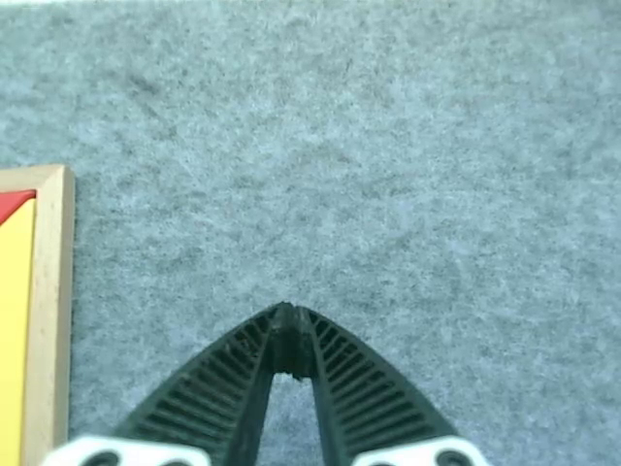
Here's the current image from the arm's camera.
Of the surface at (245, 342) and the surface at (423, 361), the more distant from the viewpoint is the surface at (423, 361).
The estimated depth of the surface at (425, 430) from the camera is 8.2 cm.
The z-distance from the camera to the surface at (72, 44) is 18.4 cm.
